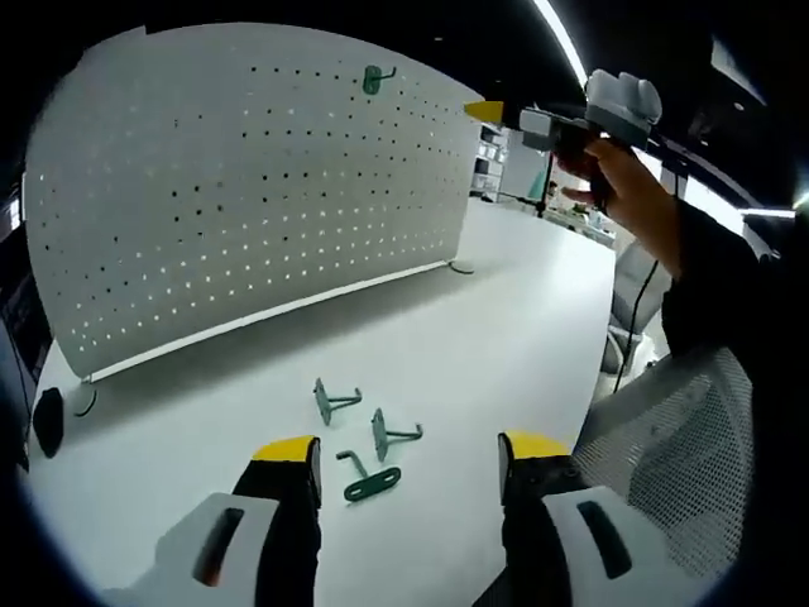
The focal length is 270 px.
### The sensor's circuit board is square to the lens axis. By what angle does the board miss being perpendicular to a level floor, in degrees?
30

